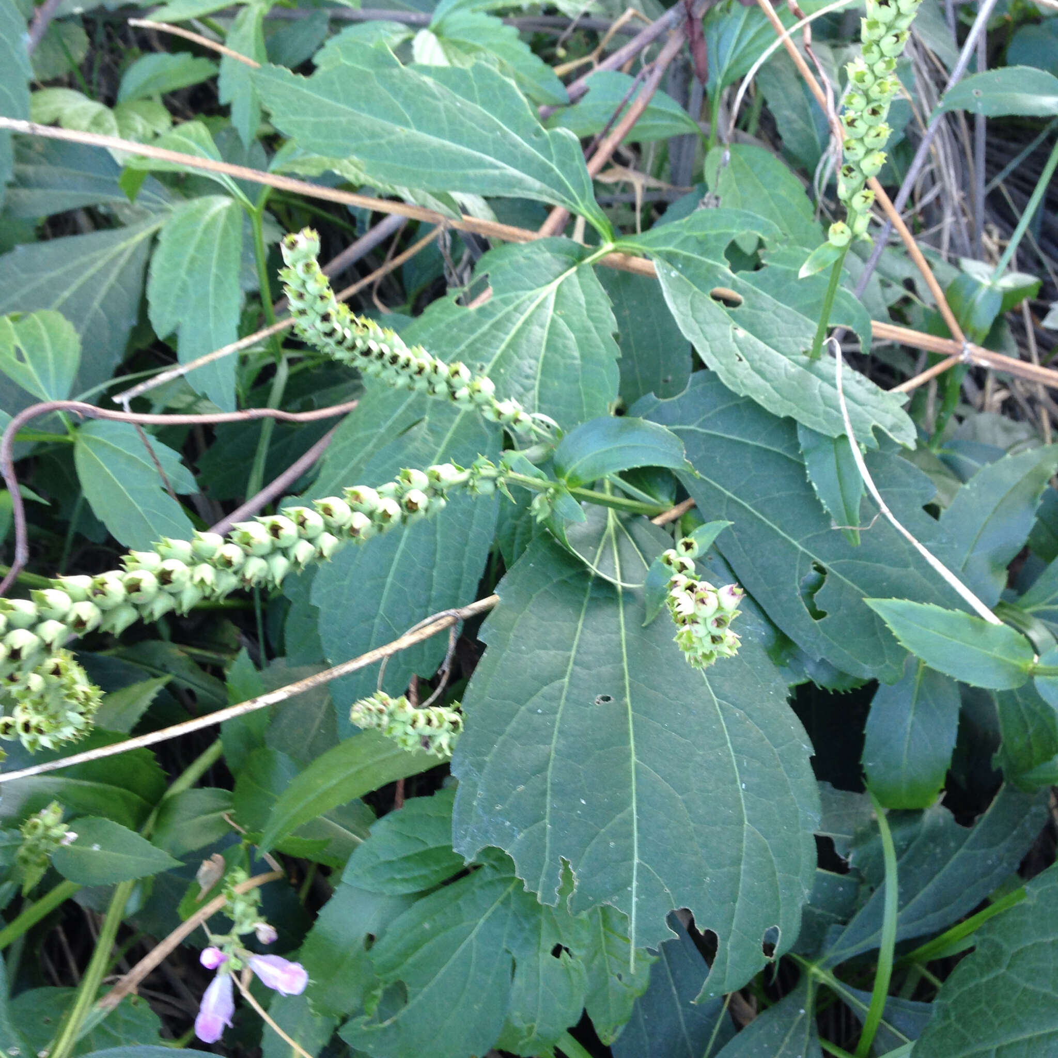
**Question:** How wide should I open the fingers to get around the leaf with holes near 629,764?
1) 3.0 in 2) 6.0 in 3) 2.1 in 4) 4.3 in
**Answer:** 4)

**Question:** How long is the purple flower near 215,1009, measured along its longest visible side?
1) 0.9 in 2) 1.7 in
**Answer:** 1)

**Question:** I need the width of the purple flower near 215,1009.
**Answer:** 0.4 in

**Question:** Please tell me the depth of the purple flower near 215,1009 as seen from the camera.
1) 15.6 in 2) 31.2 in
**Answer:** 1)

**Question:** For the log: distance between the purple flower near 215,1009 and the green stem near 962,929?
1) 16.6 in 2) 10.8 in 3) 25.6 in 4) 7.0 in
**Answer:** 2)

